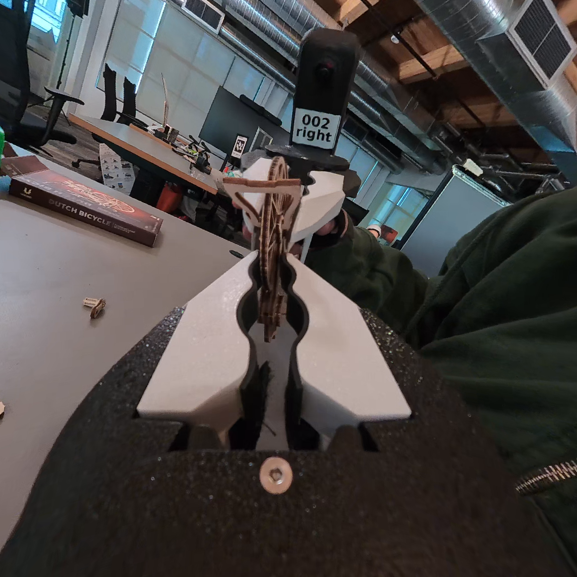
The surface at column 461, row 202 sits 32 inches from the camera.
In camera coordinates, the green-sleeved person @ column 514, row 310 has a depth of 9 inches.
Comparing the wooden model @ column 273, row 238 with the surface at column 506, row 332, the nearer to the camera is the wooden model @ column 273, row 238.
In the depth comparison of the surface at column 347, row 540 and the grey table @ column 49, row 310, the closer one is the surface at column 347, row 540.
